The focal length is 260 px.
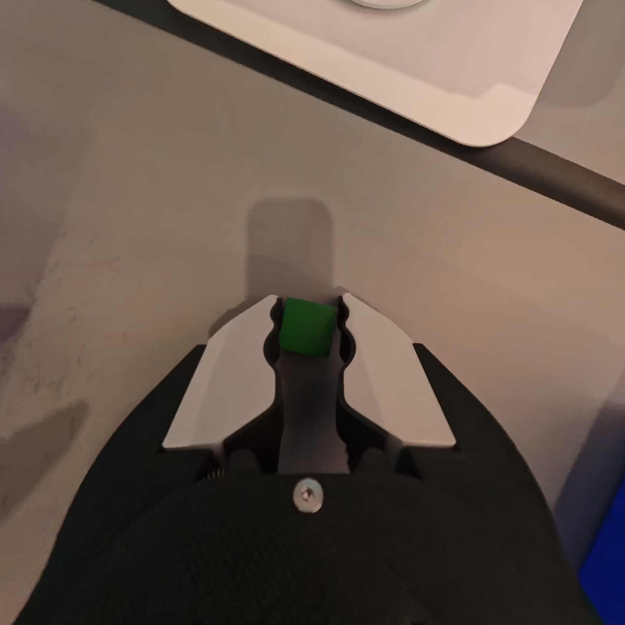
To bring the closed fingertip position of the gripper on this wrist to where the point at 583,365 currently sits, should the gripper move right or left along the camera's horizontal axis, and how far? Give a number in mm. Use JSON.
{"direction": "right", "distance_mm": 154}

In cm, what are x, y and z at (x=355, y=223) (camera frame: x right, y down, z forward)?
(2.4, -5.0, 14.8)

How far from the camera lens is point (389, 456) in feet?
0.21

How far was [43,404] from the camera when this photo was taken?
0.482 ft

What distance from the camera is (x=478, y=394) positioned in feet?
0.48

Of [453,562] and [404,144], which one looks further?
[404,144]

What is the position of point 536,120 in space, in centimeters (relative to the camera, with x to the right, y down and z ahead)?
(12.7, -10.9, 14.8)

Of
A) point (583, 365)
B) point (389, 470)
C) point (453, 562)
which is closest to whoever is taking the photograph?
point (453, 562)

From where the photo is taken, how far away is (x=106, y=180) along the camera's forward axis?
14.8 centimetres

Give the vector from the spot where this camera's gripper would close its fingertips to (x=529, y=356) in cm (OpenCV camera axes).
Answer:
(12.3, 3.1, 0.2)

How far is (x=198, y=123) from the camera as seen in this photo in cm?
14.9

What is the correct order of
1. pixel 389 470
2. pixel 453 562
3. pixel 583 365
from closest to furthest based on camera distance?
1. pixel 453 562
2. pixel 389 470
3. pixel 583 365

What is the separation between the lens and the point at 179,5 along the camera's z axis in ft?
0.47

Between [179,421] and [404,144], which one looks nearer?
[179,421]

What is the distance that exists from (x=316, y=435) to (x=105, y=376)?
4.85 inches

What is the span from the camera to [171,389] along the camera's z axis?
0.255 ft

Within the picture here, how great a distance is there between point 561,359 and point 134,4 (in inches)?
12.37

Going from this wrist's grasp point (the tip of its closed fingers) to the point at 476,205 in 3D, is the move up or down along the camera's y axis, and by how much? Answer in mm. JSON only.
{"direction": "up", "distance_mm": 54}

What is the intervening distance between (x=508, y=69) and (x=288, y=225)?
0.15 metres

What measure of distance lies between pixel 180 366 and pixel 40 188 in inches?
6.07

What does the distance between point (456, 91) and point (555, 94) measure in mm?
58

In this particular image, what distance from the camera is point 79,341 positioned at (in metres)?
0.15

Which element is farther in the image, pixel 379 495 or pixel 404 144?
pixel 404 144

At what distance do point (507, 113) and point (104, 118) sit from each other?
0.23 m

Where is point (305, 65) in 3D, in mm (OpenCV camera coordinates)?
(-4, -136, 144)

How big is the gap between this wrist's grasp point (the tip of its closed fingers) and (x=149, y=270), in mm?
92

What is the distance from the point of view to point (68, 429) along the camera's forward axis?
5.78 inches
